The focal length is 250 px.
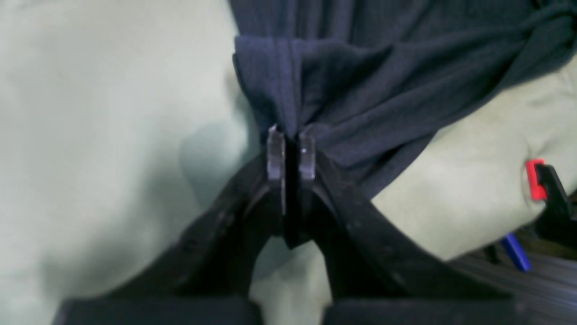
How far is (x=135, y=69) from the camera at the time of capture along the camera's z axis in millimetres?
134

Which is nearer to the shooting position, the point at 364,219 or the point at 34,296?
the point at 364,219

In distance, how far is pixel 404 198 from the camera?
0.161m

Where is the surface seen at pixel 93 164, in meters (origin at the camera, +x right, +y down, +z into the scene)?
(-0.106, 0.000, 0.129)

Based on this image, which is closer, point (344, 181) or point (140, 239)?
point (344, 181)

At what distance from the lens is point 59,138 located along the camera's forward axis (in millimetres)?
126

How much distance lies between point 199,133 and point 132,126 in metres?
0.035

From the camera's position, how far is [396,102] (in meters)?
0.148

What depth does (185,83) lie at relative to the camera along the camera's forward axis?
0.464 ft

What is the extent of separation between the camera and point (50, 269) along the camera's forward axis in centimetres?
12.5

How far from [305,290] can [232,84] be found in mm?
135

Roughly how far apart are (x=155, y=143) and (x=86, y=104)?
0.128 feet

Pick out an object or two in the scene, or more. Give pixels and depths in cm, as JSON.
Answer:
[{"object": "fabric", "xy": [342, 90], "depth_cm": 14.5}]

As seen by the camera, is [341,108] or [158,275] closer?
[158,275]

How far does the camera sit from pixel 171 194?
0.139 metres

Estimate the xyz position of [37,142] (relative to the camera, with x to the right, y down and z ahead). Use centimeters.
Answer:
(-13.1, -1.2, 12.3)

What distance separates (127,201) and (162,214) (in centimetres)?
2.0

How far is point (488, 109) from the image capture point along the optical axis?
7.38 inches
